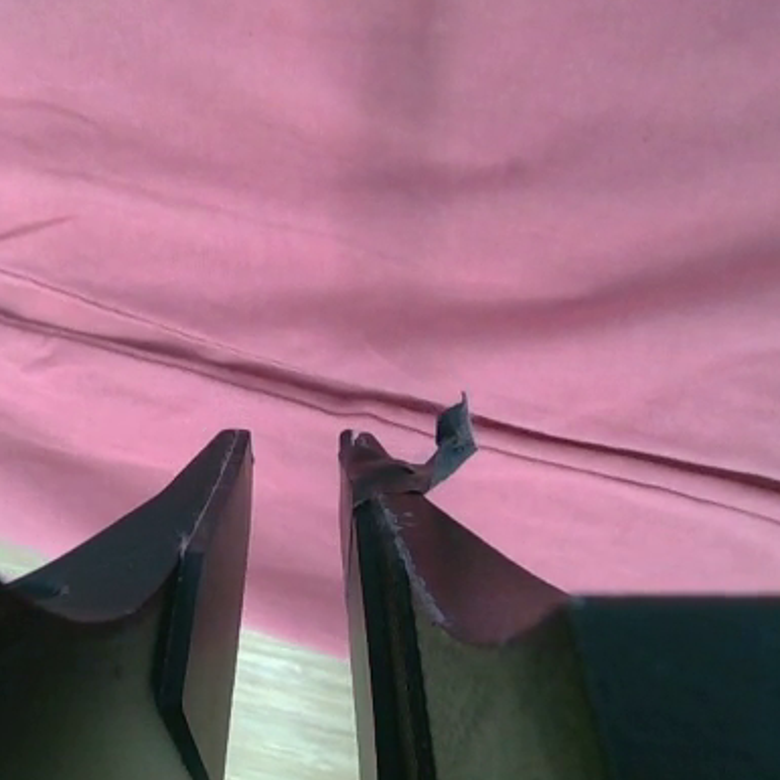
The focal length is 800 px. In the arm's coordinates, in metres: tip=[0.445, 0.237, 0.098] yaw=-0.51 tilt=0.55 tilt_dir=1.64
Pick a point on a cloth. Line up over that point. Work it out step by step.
Cloth: at (63, 177)
Spot straight below the gripper: (388, 305)
Error right in the picture ≈ -0.097 m
Error up in the picture ≈ 0.030 m
Picture right, in the arm's axes = (cos(yaw), sin(yaw)) = (cos(-0.51), sin(-0.51)) = (0.873, -0.488)
Picture up, in the arm's axes = (-sin(yaw), cos(yaw)) = (0.488, 0.873)
Move = error right · picture right + error up · picture up = -0.097 · (0.873, -0.488) + 0.030 · (0.488, 0.873) = (-0.070, 0.074) m
Goal = tip + move = (0.445, 0.237) + (-0.070, 0.074) = (0.375, 0.311) m
Length of the move = √((-0.070)² + 0.074²) = 0.102 m
Lined up to begin with (within 0.02 m)? 0.102 ≥ 0.02, so no
